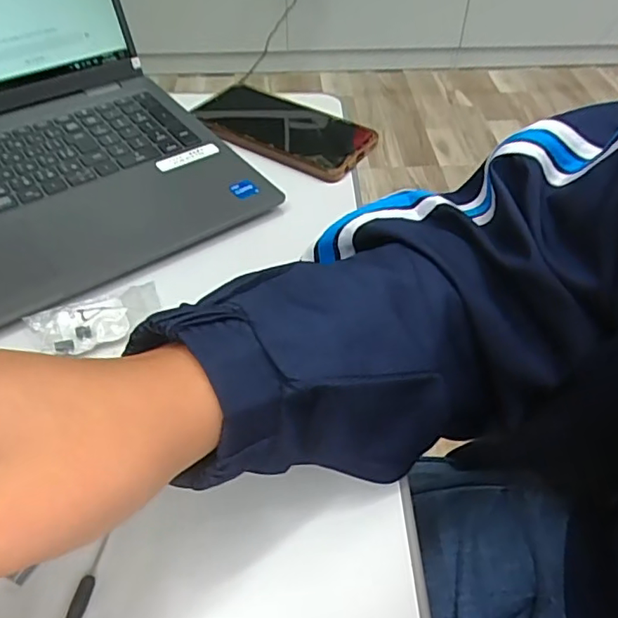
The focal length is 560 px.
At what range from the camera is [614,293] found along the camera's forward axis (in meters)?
0.26

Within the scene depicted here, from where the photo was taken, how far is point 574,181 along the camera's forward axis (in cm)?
29.6

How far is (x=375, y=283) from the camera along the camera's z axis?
0.839 feet

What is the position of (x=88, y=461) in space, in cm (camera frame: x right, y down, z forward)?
(-6.0, 4.1, 15.2)

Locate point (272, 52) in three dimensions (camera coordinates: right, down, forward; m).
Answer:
(-0.114, -0.792, 1.729)

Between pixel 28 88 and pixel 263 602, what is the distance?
45.8cm

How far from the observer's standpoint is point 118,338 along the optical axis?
327 millimetres

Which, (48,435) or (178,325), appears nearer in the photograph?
(48,435)

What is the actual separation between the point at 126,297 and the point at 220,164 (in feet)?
0.50

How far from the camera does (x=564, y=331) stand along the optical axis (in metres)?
0.27

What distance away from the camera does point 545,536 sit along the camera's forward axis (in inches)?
15.51

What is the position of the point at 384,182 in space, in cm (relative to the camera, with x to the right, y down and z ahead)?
(20.2, -33.8, 150.2)

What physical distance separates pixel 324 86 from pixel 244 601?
5.966 ft

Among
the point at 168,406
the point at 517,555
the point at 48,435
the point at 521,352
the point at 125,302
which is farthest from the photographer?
the point at 517,555

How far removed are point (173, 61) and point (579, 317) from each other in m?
1.81

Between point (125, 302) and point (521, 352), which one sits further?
point (125, 302)

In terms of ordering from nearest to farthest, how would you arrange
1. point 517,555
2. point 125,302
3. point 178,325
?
point 178,325, point 125,302, point 517,555

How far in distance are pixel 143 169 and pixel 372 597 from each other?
1.112 feet

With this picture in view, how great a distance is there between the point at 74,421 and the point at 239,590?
0.13m

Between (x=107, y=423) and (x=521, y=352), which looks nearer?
(x=107, y=423)

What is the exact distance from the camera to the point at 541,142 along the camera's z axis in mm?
302

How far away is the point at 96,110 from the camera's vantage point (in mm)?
486

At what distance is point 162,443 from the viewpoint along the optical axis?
0.17m
